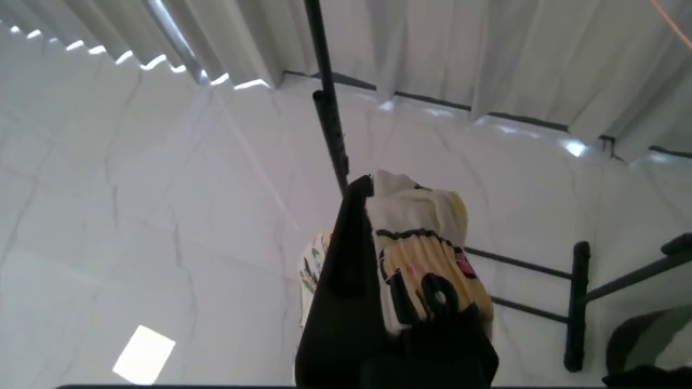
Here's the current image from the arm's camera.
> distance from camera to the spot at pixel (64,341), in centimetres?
120.8 cm.
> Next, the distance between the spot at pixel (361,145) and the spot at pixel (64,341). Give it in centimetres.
130.3 cm.
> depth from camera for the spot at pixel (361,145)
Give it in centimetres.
146.3 cm.
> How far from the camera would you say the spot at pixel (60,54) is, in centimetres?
198.6 cm.
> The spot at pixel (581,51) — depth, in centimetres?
111.8 cm.
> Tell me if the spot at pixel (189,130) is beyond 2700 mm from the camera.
No.
